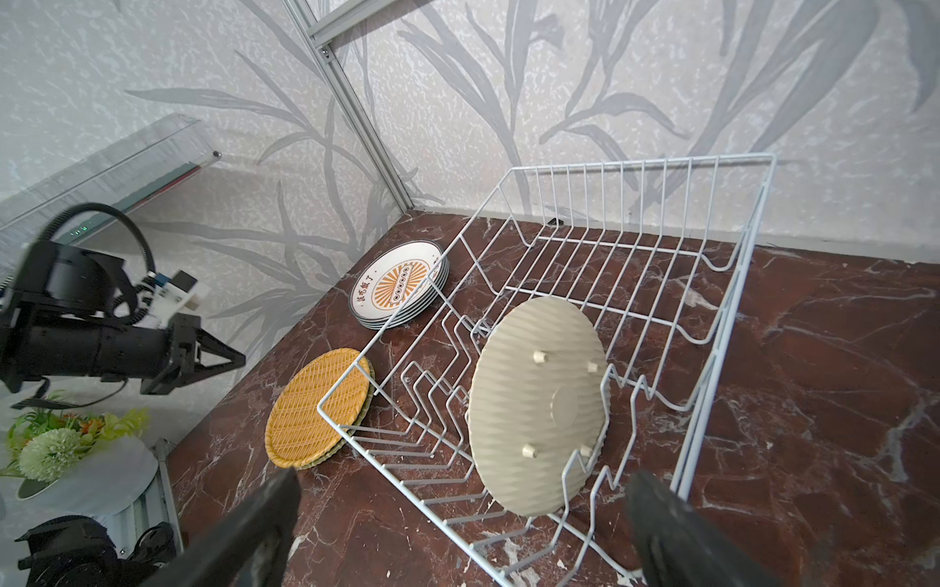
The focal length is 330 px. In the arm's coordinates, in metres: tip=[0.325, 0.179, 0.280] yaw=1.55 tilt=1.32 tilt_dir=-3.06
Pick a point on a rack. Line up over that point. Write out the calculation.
Rack: pixel (635, 397)
Where the gripper would land: below the image
Offset right in the image ~ 0.089 m
Offset up in the image ~ 0.147 m
Image right, in the arm's axes = (cos(yaw), sin(yaw)) = (cos(1.55), sin(1.55)) = (0.021, 1.000)
Image up, in the arm's axes = (-sin(yaw), cos(yaw)) = (-1.000, 0.021)
Move = offset right * image right + offset up * image up = 0.089 * (0.021, 1.000) + 0.147 * (-1.000, 0.021) = (-0.145, 0.092) m
New position = tip + move = (0.325, 0.179) + (-0.145, 0.092) = (0.180, 0.271) m
Length of the move = sqrt((-0.145)**2 + 0.092**2) = 0.172 m
Lined up already (within 0.02 m)? 0.172 >= 0.02, so no
